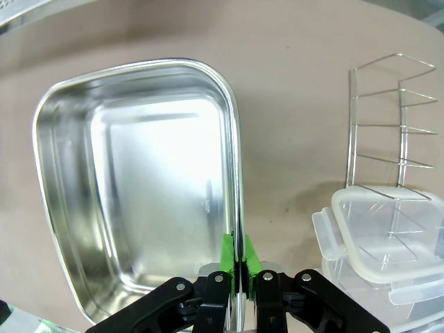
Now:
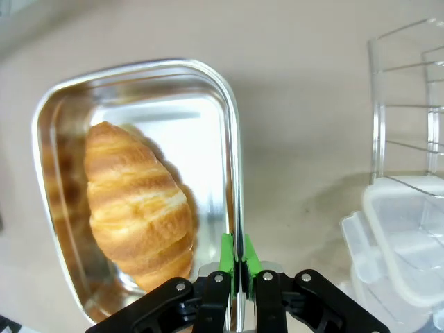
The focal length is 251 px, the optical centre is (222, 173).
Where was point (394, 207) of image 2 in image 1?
[365, 212]
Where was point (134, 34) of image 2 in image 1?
[155, 52]
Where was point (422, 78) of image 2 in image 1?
[395, 102]
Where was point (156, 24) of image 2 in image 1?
[173, 46]
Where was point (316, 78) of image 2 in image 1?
[300, 100]
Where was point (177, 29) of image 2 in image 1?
[191, 52]
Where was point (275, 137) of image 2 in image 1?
[263, 147]
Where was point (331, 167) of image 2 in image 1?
[310, 174]
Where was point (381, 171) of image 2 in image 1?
[352, 180]
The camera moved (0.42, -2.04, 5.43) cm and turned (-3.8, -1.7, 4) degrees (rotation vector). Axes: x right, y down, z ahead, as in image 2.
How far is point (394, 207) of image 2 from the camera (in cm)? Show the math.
Same point in image 1: (365, 212)
Lens distortion: too large to triangulate
Depth ~ 25.5 cm
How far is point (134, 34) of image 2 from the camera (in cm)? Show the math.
Same point in image 1: (155, 52)
Lens distortion: too large to triangulate
Depth ~ 23.0 cm
